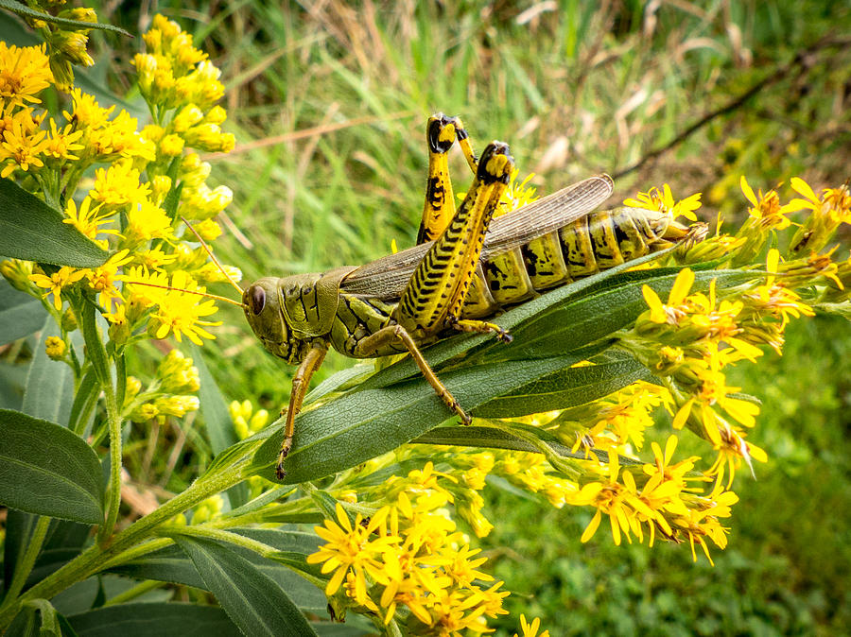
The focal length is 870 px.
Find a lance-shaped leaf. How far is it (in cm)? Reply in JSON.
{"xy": [274, 570], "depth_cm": 8.9}
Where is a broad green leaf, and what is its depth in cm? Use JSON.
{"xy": [390, 416], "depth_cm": 7.0}
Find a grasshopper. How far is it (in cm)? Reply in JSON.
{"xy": [450, 268], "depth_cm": 8.3}
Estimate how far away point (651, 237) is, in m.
0.08
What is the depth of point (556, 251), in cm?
8.1
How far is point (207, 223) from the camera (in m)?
0.09
